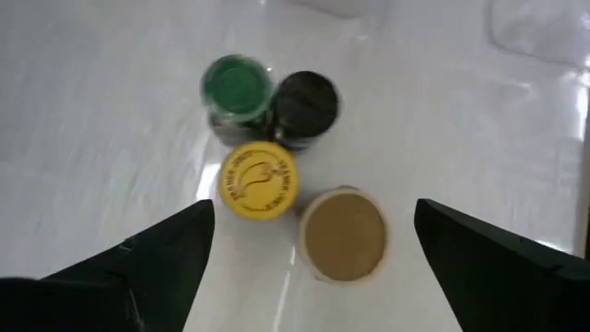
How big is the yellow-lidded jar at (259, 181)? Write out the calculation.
Actual span ≈ 4.7 cm
Opposite edges: (218, 181), (297, 181)
Span in the image = 297 − 218 = 79 px
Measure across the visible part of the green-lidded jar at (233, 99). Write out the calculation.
Actual span ≈ 4.1 cm
Opposite edges: (207, 106), (272, 90)
Span in the image = √((272 − 207)² + (106 − 90)²) = 67 px
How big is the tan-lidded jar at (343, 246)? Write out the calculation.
Actual span ≈ 5.7 cm
Opposite edges: (343, 187), (343, 283)
Span in the image = 283 − 187 = 96 px
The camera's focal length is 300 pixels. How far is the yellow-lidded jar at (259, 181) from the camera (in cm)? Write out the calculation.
Distance = focal length × actual span ÷ span in the image = 300 × 4.7 ÷ 79 = 17.8 cm
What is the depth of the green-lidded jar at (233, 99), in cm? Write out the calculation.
Distance = focal length × actual span ÷ span in the image = 300 × 4.1 ÷ 67 = 18.4 cm
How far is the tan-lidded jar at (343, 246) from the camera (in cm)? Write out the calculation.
Distance = focal length × actual span ÷ span in the image = 300 × 5.7 ÷ 96 = 17.8 cm
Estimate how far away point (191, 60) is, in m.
0.295
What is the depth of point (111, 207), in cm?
27.6
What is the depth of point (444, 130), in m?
0.316
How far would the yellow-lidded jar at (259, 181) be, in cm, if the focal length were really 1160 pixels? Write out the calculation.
Distance = focal length × actual span ÷ span in the image = 1160 × 4.7 ÷ 79 = 69.0 cm
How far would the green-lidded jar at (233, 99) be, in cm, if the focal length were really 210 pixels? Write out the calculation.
Distance = focal length × actual span ÷ span in the image = 210 × 4.1 ÷ 67 = 12.9 cm
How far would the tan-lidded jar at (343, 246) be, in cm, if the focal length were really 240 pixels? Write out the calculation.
Distance = focal length × actual span ÷ span in the image = 240 × 5.7 ÷ 96 = 14.2 cm
